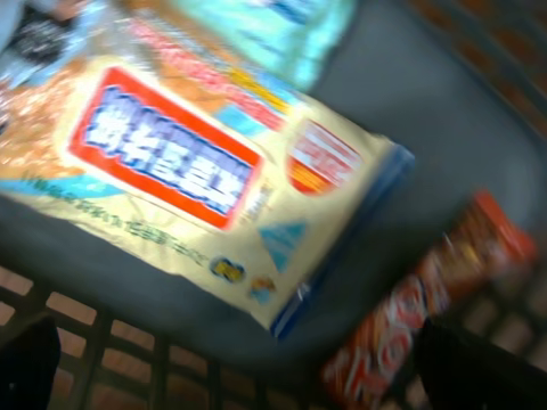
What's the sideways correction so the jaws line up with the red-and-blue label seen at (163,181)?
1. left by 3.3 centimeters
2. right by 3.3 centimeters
1.
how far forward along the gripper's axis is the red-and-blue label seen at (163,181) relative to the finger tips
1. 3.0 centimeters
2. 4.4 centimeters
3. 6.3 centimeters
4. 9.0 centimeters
4.
